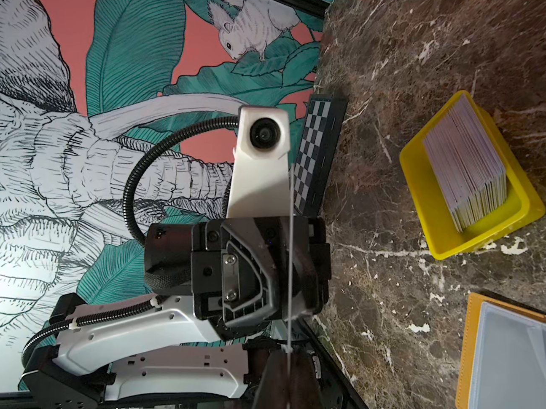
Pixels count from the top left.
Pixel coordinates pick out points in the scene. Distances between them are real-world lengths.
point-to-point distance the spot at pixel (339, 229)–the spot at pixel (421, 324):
23 centimetres
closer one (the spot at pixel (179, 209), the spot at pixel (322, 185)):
the spot at pixel (322, 185)
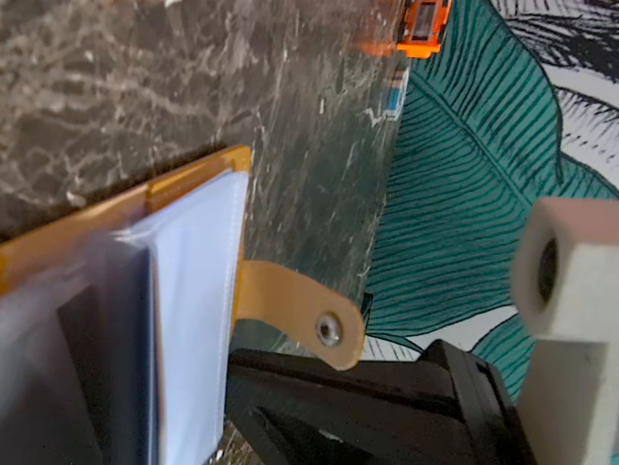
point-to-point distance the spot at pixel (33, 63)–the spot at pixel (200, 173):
6 centimetres
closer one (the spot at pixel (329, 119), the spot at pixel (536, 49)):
the spot at pixel (329, 119)
